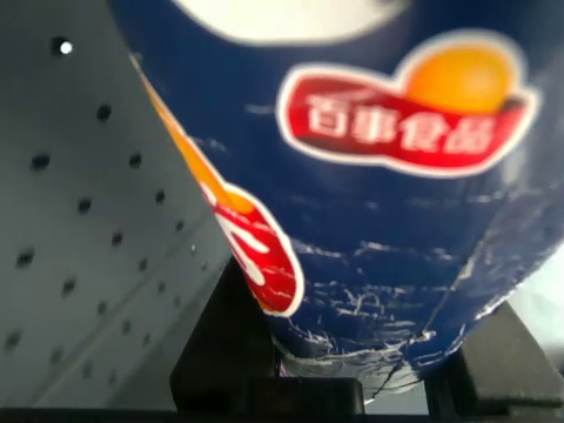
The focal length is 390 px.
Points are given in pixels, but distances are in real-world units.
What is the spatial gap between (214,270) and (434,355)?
18.5cm

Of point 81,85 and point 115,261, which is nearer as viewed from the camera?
point 81,85

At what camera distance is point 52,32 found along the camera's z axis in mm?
107

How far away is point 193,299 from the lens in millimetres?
234

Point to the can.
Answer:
(409, 176)

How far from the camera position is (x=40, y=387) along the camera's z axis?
0.163 meters

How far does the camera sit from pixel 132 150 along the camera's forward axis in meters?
0.148

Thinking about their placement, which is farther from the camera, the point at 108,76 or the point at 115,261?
the point at 115,261

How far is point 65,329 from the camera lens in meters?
0.160

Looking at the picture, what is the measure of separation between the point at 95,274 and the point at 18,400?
0.056m

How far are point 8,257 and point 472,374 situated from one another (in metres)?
0.136

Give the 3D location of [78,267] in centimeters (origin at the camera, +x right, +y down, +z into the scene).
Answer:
(-7.7, 2.1, 15.1)

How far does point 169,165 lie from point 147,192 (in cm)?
1.5

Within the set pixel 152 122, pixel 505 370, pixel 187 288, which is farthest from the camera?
pixel 187 288

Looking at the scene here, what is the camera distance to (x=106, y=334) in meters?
0.182

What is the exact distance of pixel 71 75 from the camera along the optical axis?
0.382 feet

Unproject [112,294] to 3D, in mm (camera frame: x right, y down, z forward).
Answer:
(-74, 36, 174)

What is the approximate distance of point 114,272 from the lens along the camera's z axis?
16.8 cm
